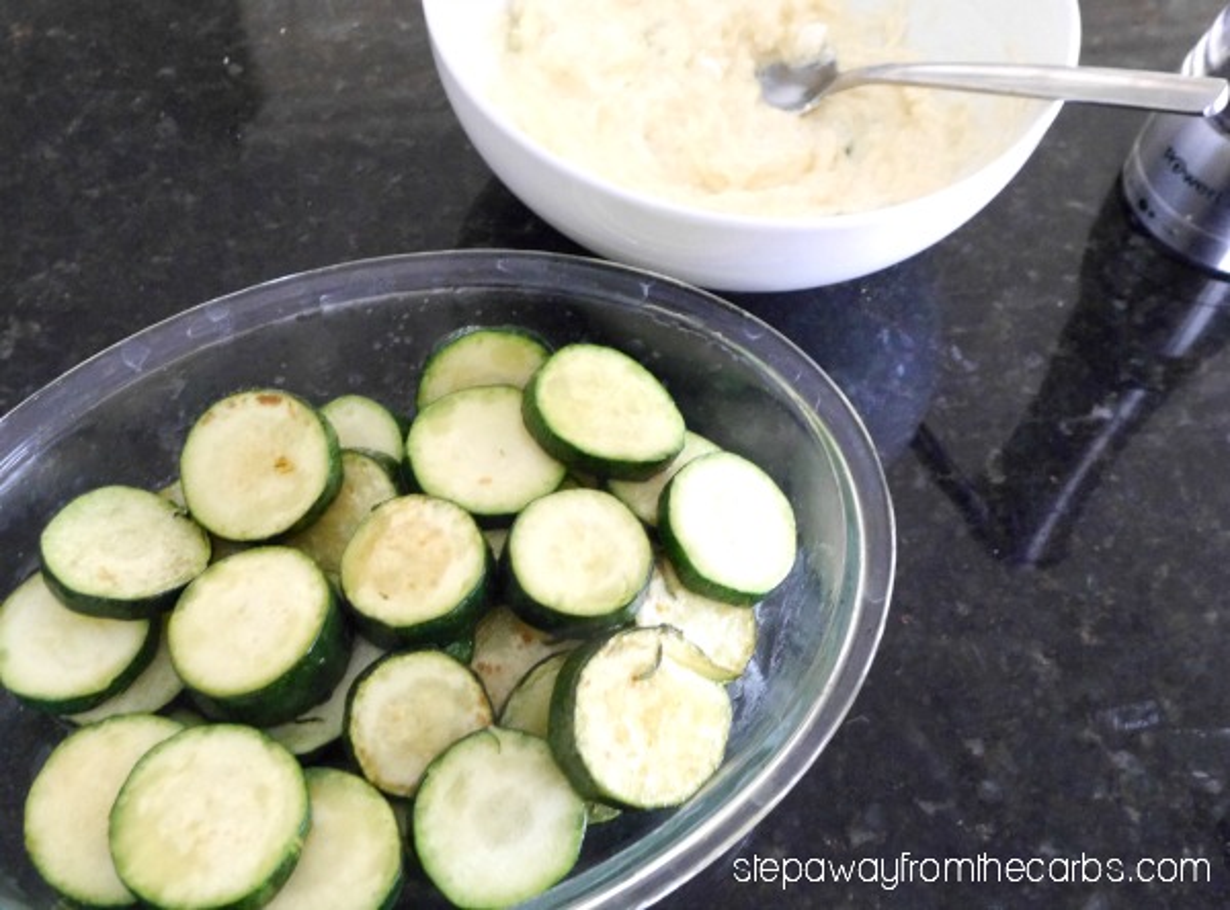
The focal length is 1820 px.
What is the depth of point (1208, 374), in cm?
62.8
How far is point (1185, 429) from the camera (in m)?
0.614
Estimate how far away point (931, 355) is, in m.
0.630
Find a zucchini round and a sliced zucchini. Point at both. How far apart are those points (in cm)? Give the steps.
Zucchini round: pixel (638, 720), depth ≈ 47.5 cm
Sliced zucchini: pixel (259, 636), depth ≈ 48.9 cm
Gap in the image plane ≈ 10.4 cm
Depth gap = 48.9 − 47.5 = 1.4 cm
Straight-line distance = √(gap in the image plane² + depth gap²) = √(10.4² + 1.4²) = 10.5 cm
